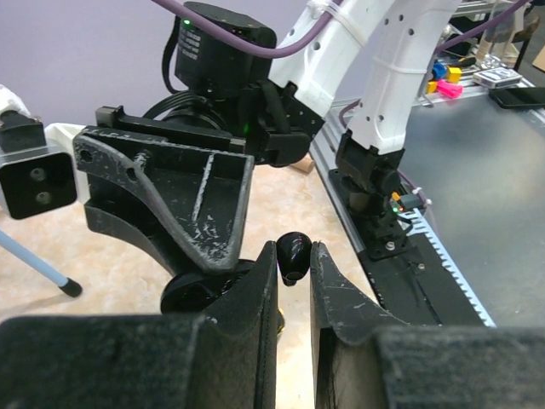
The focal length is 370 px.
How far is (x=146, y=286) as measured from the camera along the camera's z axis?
20.88 inches

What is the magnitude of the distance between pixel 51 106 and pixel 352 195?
550mm

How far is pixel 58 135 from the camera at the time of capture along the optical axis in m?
0.244

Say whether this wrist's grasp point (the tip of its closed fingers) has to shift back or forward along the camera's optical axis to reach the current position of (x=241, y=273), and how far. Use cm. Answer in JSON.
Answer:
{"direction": "forward", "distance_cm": 2.4}

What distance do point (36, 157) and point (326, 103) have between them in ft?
0.776

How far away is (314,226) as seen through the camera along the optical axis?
0.591m

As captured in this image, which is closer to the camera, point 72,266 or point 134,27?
point 72,266

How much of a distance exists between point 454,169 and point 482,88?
32.4 cm

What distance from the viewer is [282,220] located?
1.979 feet

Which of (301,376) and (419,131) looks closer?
(301,376)

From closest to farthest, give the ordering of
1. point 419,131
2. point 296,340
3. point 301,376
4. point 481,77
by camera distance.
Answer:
point 301,376 < point 296,340 < point 419,131 < point 481,77

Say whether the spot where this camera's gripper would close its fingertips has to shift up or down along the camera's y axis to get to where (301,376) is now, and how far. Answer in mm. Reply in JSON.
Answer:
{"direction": "down", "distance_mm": 186}

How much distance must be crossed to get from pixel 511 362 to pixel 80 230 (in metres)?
0.664

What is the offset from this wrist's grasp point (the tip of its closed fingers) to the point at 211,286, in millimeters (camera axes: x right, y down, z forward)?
(-37, 18, 19)

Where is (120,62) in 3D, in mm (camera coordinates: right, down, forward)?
(-259, -243, 645)

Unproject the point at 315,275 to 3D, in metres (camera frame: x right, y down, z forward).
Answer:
(0.013, 0.021, 0.109)

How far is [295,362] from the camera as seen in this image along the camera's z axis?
0.447 meters

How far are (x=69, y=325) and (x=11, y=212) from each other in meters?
0.248

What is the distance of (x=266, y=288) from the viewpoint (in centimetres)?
9.7

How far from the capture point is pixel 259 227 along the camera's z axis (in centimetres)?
59.4

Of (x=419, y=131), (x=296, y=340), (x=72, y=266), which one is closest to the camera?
(x=296, y=340)

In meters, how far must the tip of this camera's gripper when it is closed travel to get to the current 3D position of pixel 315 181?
0.522

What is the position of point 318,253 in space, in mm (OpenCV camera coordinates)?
(17, 17, 130)

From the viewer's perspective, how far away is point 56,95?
0.660 m

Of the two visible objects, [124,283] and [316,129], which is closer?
[316,129]

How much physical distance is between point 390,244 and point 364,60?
16.59 inches

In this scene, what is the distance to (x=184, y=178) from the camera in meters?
0.214
